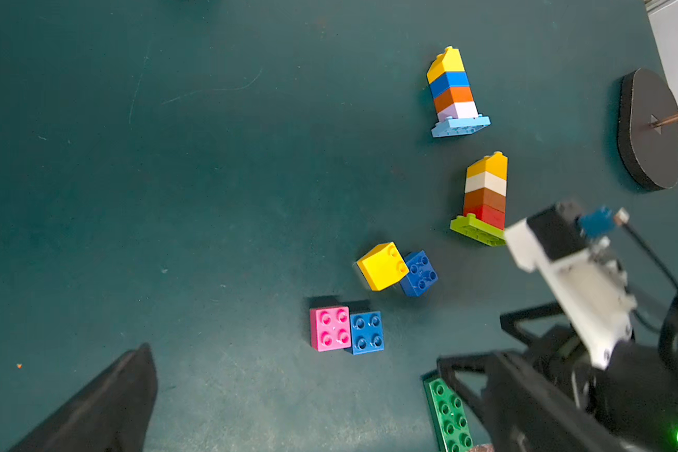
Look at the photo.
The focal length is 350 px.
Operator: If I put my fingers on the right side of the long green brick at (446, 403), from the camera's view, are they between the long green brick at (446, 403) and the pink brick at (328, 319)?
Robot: no
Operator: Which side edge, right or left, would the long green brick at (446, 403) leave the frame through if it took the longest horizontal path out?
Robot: left
